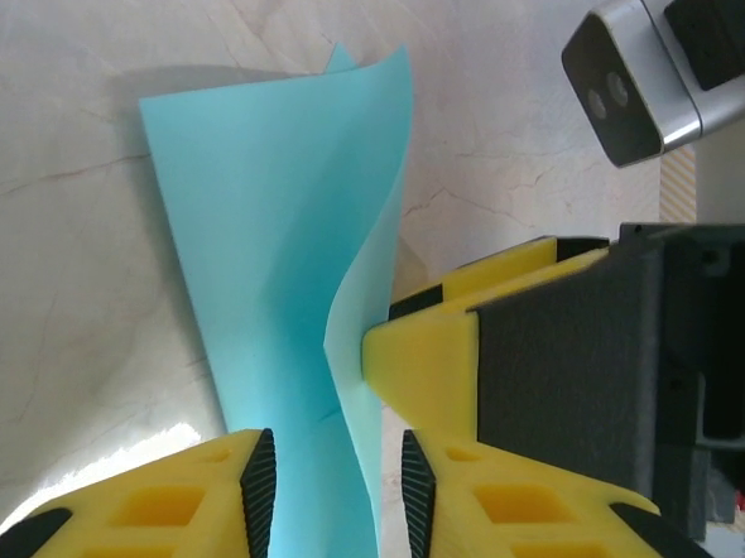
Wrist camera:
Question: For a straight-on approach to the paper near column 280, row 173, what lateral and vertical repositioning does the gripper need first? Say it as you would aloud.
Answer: one centimetre left, then four centimetres up

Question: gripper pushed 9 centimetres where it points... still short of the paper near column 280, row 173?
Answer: no

